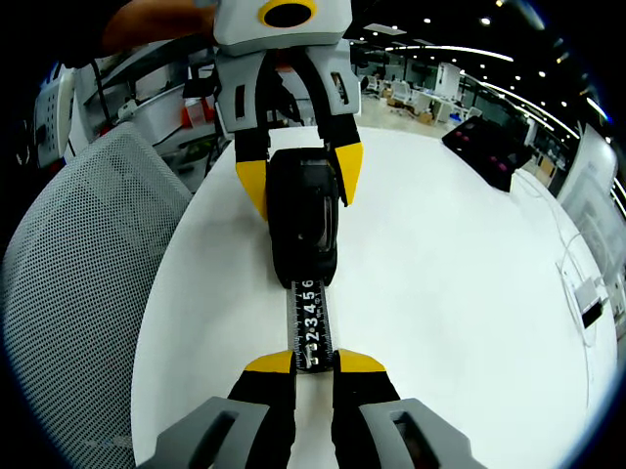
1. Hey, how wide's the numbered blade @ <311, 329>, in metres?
0.023
